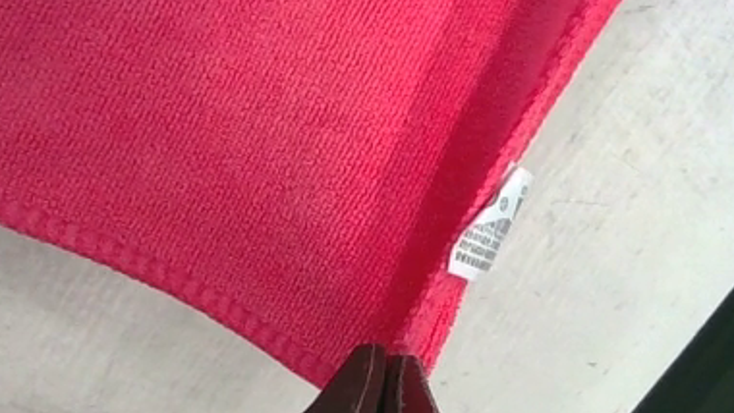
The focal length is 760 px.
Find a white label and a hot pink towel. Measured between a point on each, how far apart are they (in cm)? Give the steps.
White label: at (474, 255), depth ≈ 15.7 cm
Hot pink towel: at (232, 53), depth ≈ 15.7 cm
Difference across the image ≈ 6.5 cm
Depth difference = 15.7 - 15.7 = 0.0 cm
Distance = √(difference across the image² + depth difference²) = √(6.5² + 0.0²) = 6.5 cm
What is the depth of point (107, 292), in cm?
19.1
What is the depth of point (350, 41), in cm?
16.5
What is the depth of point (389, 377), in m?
0.128
